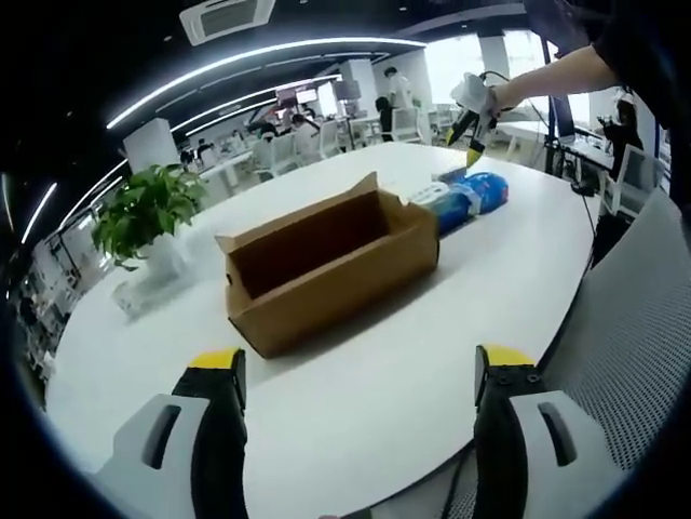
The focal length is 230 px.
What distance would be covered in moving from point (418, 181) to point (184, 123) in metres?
6.649

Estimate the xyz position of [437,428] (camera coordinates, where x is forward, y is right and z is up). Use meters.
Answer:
(0.159, 0.079, -0.169)

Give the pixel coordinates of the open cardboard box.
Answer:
(324, 265)

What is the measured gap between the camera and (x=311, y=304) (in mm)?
253

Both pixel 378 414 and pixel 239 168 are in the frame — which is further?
pixel 239 168

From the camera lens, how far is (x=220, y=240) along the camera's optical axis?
33.9cm

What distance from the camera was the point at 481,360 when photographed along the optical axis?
90 millimetres

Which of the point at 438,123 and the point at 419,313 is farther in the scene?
the point at 438,123

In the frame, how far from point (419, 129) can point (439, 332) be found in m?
3.445

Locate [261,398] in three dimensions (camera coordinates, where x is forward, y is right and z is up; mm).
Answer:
(216, -111, -175)

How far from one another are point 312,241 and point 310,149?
262.4 cm

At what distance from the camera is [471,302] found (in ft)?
0.894

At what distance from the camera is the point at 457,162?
73.9 cm

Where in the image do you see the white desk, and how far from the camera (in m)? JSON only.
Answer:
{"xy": [356, 368], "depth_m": 0.236}

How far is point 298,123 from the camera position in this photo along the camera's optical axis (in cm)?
273.7

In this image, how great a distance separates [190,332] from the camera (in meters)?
0.318

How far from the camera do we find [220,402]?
61 mm

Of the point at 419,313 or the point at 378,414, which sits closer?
the point at 378,414

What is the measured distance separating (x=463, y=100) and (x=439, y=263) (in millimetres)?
308
